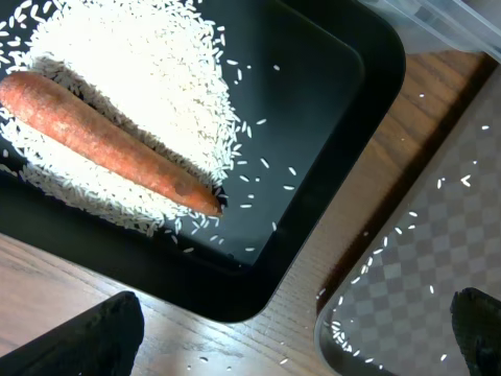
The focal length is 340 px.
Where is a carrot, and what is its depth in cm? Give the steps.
Position in the image: (47, 108)
Opposite edges: (100, 164), (121, 129)
Apparent size = √((121 − 100)² + (164 − 129)²) = 41 px
Physical size ≈ 2.2 cm
Depth = focal length × physical size / apparent size = 340 × 2.2 / 41 = 18.2 cm
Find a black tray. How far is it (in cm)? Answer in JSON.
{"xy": [324, 99], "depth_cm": 20.6}
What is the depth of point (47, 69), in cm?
18.8
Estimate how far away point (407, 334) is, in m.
0.26
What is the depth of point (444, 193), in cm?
22.9
